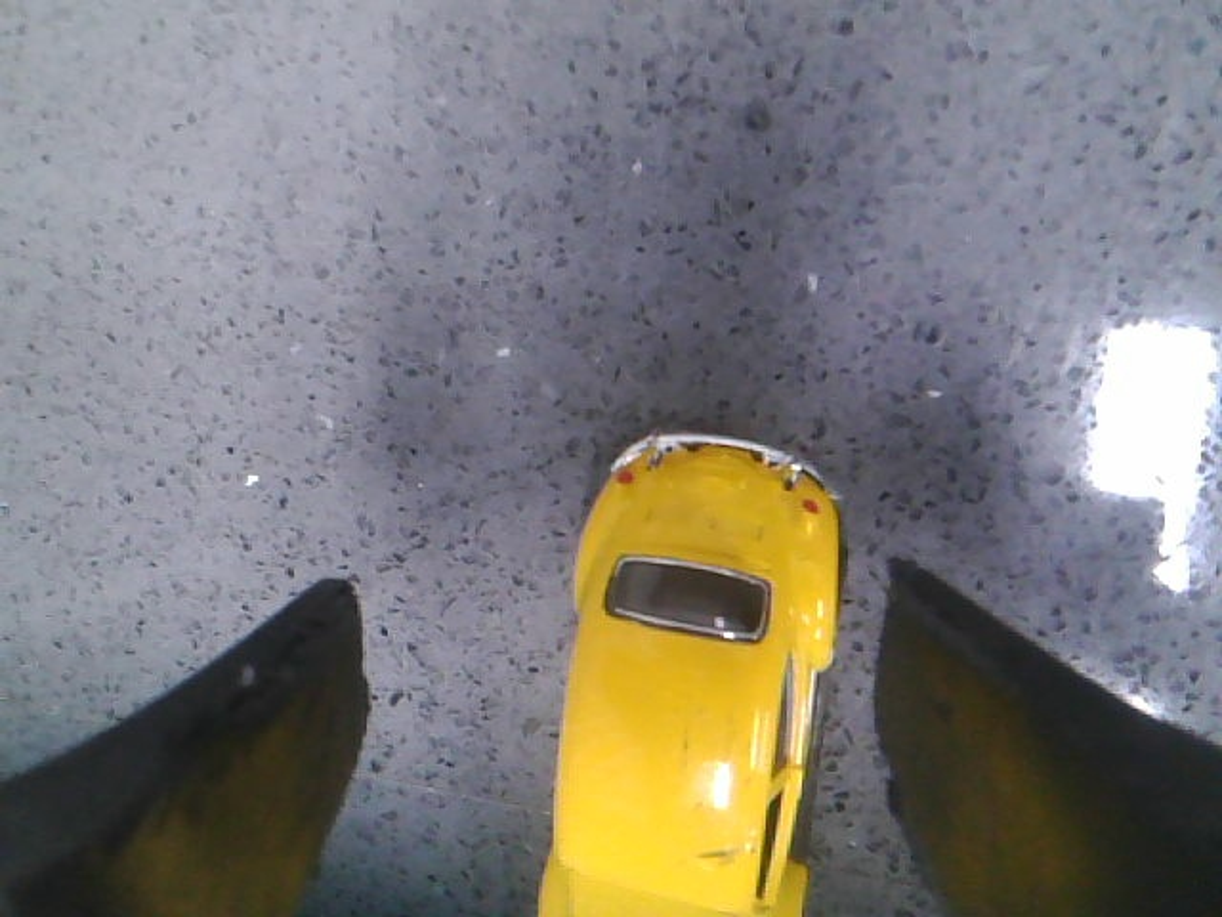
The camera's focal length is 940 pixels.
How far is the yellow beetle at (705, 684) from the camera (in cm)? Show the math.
Physical size ≈ 3.6 cm
Opposite edges: (570, 670), (815, 697)
Size in the image = √((815 − 570)² + (697 − 670)²) = 246 px
Depth = focal length × physical size ÷ size in the image = 940 × 3.6 ÷ 246 = 13.8 cm
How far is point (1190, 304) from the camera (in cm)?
14.7
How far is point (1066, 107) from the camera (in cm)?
14.8
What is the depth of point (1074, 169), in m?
0.149
